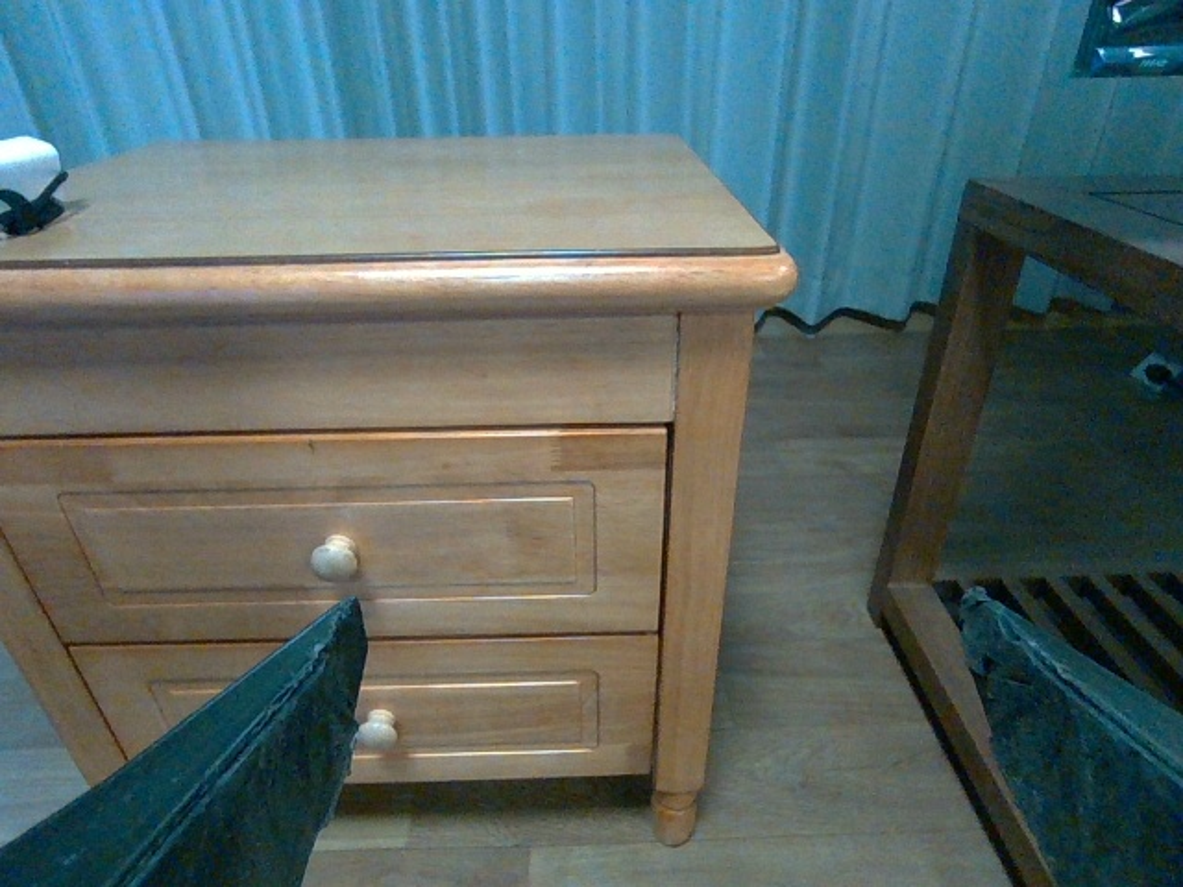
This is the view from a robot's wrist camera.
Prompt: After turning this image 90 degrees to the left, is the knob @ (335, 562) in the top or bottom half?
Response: bottom

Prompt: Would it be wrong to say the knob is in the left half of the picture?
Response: no

